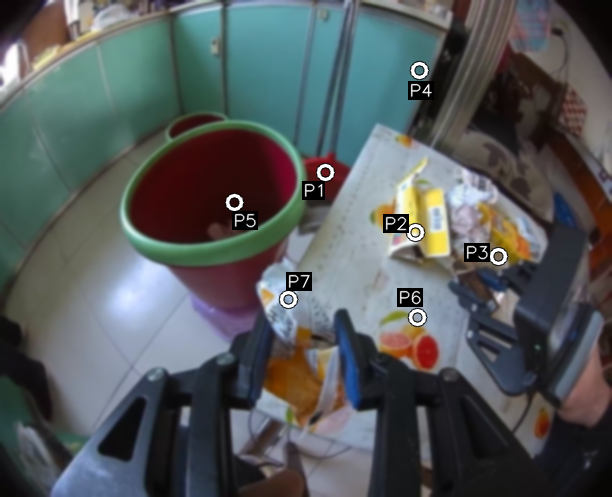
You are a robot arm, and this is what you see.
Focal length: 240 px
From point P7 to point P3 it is 12.8 inches.
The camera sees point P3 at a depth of 9.8 inches.
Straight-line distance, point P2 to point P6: 3.7 inches.
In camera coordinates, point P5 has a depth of 17.2 inches.
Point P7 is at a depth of 4.0 inches.
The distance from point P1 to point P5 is 16.9 inches.
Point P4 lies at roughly 19.1 inches from the camera.
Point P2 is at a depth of 9.5 inches.
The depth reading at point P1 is 30.2 inches.
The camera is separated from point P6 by 9.0 inches.
